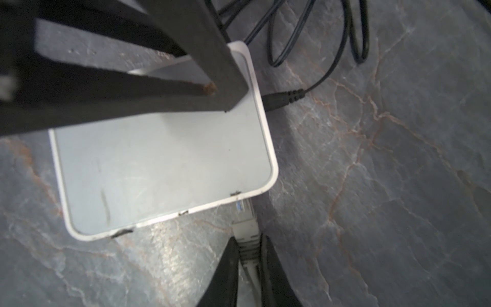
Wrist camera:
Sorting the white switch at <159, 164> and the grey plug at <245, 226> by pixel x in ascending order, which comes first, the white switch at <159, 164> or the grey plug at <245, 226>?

the white switch

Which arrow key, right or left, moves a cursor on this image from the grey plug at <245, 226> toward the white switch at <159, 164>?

left

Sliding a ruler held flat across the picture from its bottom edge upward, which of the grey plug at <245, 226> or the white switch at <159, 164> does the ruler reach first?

the grey plug

